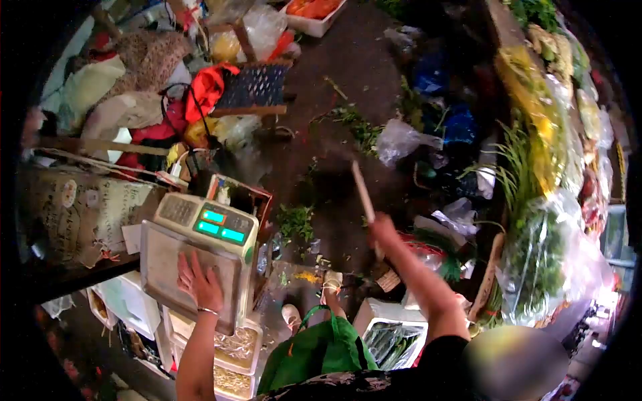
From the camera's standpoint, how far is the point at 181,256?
39.3cm

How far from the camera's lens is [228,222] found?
1.558ft

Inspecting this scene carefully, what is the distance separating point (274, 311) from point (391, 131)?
1172mm

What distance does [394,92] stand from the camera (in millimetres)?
986

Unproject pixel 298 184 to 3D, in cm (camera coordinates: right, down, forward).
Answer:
(-14.7, -7.9, 99.6)

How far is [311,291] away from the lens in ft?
3.52

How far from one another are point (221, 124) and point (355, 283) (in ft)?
3.30

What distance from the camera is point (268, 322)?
39.96 inches

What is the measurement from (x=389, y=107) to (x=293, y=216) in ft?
2.49

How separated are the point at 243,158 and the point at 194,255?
573 millimetres

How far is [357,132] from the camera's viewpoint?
3.313ft

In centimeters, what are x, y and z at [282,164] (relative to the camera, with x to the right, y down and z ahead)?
(-22.4, -17.6, 96.0)

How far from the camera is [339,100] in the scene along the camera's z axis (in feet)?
3.31

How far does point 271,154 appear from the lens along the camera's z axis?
940mm

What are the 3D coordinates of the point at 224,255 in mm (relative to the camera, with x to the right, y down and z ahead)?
(-250, 131, 434)

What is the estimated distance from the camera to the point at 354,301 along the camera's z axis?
1036mm
